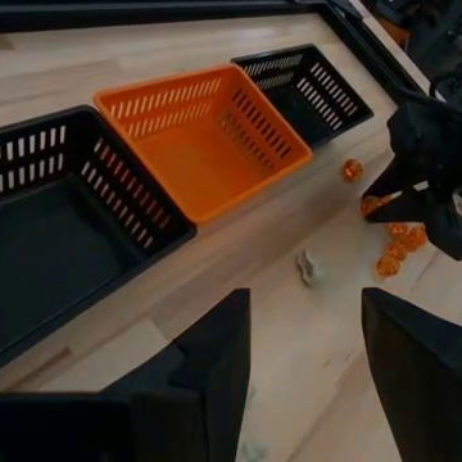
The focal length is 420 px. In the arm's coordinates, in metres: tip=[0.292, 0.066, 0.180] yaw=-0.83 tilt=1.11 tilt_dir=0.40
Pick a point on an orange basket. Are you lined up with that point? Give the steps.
Orange basket: at (211, 136)
Going straight down, the gripper lands at: (110, 436)
Offset right in the image ≈ 0.028 m
Offset up in the image ≈ 0.262 m
Image right, in the arm's axes = (cos(yaw), sin(yaw)) = (cos(-0.83), sin(-0.83)) = (0.675, -0.738)
Image up, in the arm's axes = (-sin(yaw), cos(yaw)) = (0.738, 0.675)
Move = offset right × image right + offset up × image up = 0.028 × (0.675, -0.738) + 0.262 × (0.738, 0.675) = (0.212, 0.156) m
New position = tip + move = (0.292, 0.066) + (0.212, 0.156) = (0.504, 0.222) m
Length of the move = √(0.212² + 0.156²) = 0.263 m
Lined up (within 0.02 m)? 0.263 ≥ 0.02, so no
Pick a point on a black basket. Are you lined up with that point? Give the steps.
Black basket: at (19, 216)
Going straight down, the gripper lands at: (110, 436)
Offset right in the image ≈ -0.088 m
Offset up in the image ≈ 0.120 m
Image right, in the arm's axes = (cos(yaw), sin(yaw)) = (cos(-0.83), sin(-0.83)) = (0.675, -0.738)
Image up, in the arm's axes = (-sin(yaw), cos(yaw)) = (0.738, 0.675)
Move = offset right × image right + offset up × image up = -0.088 × (0.675, -0.738) + 0.120 × (0.738, 0.675) = (0.029, 0.146) m
New position = tip + move = (0.292, 0.066) + (0.029, 0.146) = (0.321, 0.212) m
Length of the move = √(0.029² + 0.146²) = 0.149 m
Lined up (within 0.02 m)? 0.149 ≥ 0.02, so no
